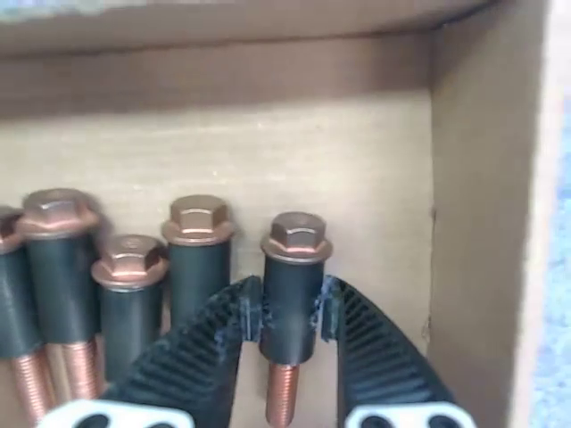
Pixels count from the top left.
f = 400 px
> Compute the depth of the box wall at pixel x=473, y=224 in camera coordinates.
Around 10.6 cm
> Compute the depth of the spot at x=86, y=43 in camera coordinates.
Around 9.9 cm
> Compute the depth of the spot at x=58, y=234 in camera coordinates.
Around 11.0 cm
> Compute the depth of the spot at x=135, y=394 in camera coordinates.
Around 8.0 cm
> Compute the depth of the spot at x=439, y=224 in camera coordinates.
Around 12.7 cm
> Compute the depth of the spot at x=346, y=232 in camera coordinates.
Around 13.0 cm
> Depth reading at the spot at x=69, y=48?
Around 10.4 cm
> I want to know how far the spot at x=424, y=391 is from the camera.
Around 8.2 cm
